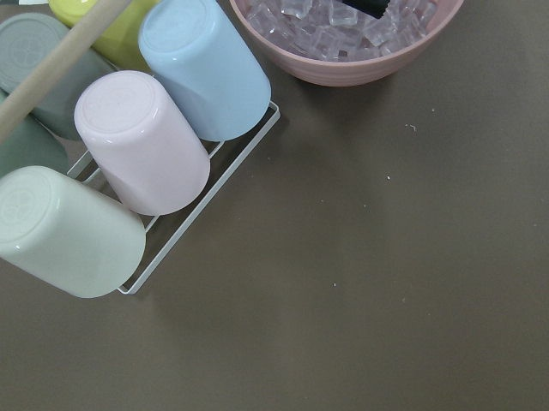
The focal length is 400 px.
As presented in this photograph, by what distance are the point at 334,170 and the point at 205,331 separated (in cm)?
19.5

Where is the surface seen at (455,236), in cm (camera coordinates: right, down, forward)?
(16.3, 2.6, 36.0)

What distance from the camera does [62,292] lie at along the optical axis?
0.394 m

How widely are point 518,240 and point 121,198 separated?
1.102ft

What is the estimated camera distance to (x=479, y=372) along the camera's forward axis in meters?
0.333

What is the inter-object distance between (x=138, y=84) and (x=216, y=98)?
5.2 cm

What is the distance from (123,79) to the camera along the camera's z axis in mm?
253

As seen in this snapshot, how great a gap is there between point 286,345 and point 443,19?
30.6 centimetres

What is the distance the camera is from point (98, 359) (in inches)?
14.74

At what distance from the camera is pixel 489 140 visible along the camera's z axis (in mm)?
376

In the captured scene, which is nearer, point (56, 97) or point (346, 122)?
point (56, 97)

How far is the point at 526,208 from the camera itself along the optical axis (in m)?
0.358

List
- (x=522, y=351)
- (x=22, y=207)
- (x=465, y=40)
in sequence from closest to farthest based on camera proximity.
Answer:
(x=22, y=207) → (x=522, y=351) → (x=465, y=40)

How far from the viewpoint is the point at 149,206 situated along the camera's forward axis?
290 mm

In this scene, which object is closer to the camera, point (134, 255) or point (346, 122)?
point (134, 255)

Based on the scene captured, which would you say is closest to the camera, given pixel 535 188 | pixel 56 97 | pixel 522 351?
pixel 56 97

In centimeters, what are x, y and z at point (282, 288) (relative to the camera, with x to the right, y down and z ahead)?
(0.7, 7.5, 36.9)

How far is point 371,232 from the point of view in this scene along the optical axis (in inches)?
14.57

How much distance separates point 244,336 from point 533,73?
0.375 meters

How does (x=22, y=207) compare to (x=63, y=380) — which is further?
(x=63, y=380)

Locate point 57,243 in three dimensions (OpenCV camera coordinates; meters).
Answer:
(-0.130, 0.021, 0.238)

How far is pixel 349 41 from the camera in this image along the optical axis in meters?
0.366

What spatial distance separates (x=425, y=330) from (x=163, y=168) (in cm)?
25.7
